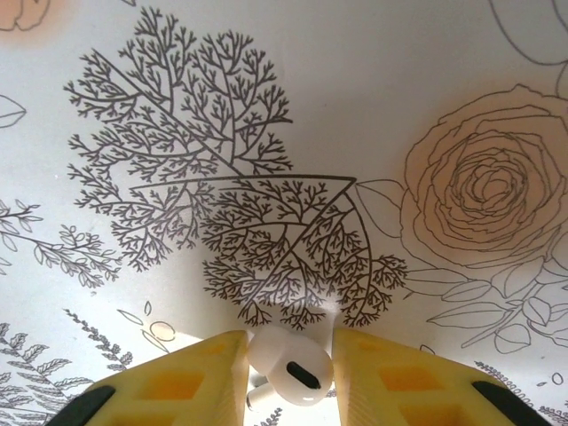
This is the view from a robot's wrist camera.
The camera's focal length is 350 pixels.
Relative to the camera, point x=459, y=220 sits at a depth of 7 centimetres.
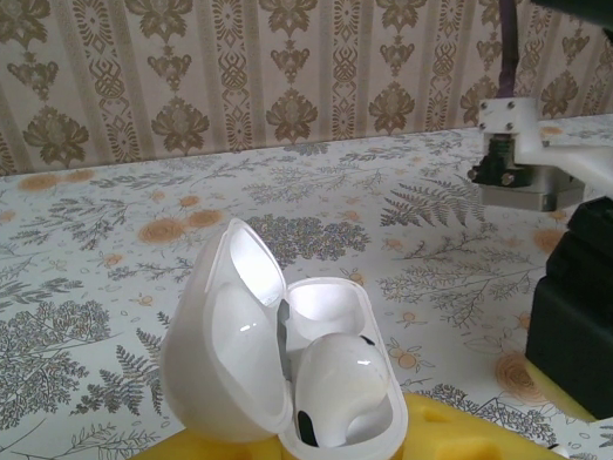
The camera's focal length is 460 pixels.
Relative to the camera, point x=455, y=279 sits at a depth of 37 centimetres.
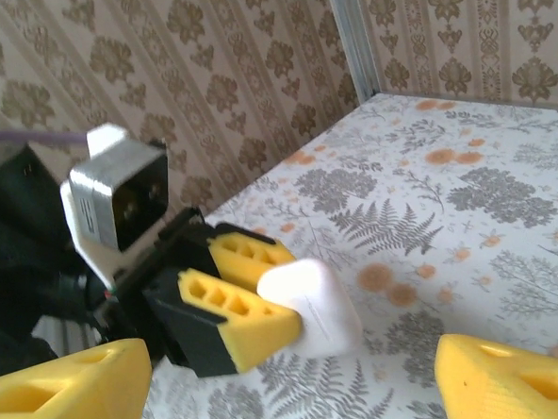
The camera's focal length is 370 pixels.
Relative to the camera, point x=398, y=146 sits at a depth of 61 centimetres.
